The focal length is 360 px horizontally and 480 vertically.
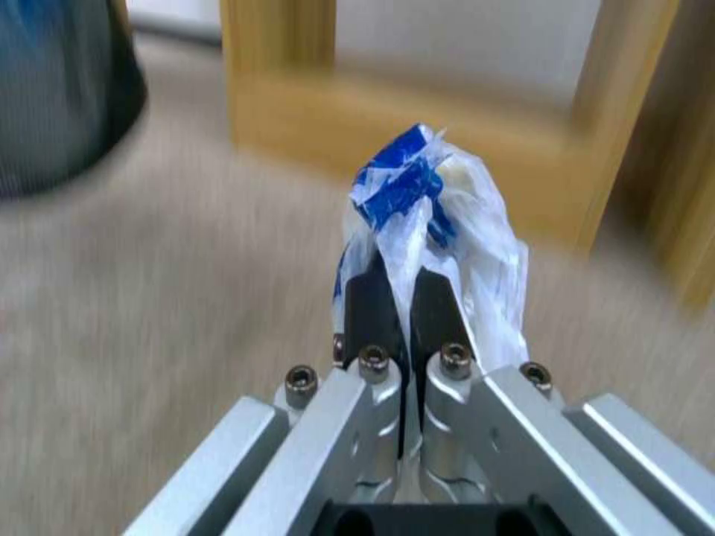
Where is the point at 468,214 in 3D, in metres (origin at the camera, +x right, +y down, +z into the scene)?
(0.044, -0.015, 0.144)

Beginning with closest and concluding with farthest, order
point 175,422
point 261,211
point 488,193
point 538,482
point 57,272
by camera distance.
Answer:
point 538,482, point 488,193, point 175,422, point 57,272, point 261,211

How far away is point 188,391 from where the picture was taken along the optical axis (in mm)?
281

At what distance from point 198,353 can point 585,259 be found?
1.476 feet

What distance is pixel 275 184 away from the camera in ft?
1.803

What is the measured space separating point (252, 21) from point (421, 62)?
24.73 inches

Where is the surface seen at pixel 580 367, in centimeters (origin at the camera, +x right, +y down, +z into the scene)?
(20.0, 6.9, 32.2)

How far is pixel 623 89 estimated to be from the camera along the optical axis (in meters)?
0.430

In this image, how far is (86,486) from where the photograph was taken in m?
0.227

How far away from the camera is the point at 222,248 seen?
422mm

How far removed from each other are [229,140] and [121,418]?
47.4 centimetres

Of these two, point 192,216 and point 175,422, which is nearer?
point 175,422

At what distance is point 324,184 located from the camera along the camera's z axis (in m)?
0.559

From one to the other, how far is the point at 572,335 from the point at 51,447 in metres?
0.434

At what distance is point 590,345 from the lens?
34.3 cm

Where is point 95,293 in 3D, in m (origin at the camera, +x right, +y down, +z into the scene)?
(-0.257, 0.021, 0.353)

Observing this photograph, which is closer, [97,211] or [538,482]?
[538,482]

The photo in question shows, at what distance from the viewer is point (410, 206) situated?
13.5 cm

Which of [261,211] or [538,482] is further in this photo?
[261,211]

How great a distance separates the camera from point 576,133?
0.493 m

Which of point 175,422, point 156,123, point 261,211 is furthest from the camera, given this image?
point 156,123

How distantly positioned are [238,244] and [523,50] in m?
0.939

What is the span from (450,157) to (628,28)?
17.38 inches
